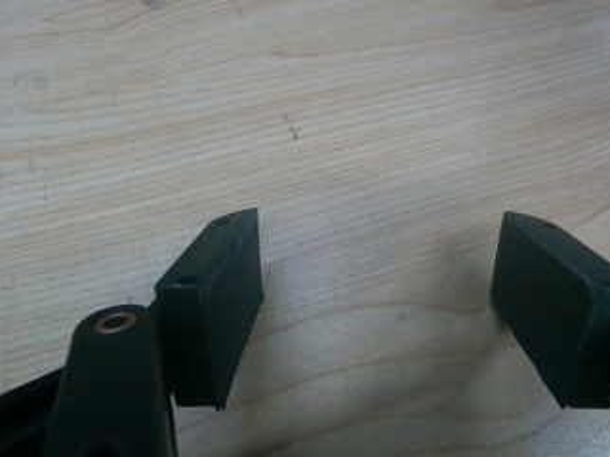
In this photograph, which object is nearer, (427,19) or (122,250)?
(122,250)

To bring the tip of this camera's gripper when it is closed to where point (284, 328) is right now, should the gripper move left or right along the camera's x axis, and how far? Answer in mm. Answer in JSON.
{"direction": "left", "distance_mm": 25}

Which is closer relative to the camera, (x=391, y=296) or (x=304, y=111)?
(x=391, y=296)

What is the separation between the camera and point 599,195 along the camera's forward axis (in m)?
0.117

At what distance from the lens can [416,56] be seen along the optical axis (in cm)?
15.0

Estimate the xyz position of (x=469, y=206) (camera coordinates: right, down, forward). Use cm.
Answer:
(4.9, -0.6, 11.9)

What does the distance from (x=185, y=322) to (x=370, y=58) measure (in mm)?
122

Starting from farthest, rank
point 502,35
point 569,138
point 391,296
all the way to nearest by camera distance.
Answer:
point 502,35 → point 569,138 → point 391,296

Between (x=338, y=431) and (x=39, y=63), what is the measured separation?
0.537 ft

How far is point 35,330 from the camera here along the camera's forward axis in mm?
112

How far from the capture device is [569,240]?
0.243 feet

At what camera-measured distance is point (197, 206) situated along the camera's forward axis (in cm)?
12.6

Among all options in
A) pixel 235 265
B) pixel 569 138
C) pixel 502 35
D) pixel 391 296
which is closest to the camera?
pixel 235 265

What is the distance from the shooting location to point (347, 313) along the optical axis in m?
0.107

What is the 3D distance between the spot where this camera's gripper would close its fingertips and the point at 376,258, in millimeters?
2

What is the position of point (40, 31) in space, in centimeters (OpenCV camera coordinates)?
(-10.1, -7.6, 16.9)

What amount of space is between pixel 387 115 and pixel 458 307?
6.9 centimetres

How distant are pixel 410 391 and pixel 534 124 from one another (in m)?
0.097

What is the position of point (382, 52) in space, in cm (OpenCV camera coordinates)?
(2.9, -6.6, 15.3)

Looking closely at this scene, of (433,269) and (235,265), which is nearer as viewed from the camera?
(235,265)

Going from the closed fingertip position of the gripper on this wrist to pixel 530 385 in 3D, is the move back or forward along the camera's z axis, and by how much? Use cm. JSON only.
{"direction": "back", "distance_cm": 1.7}

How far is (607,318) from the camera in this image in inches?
2.40

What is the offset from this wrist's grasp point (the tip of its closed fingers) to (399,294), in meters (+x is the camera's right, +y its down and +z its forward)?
(0.006, 0.010, -0.004)

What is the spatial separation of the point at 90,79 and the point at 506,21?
158 mm

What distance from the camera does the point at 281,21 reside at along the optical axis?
0.164 metres

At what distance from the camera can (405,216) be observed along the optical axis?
4.69 inches
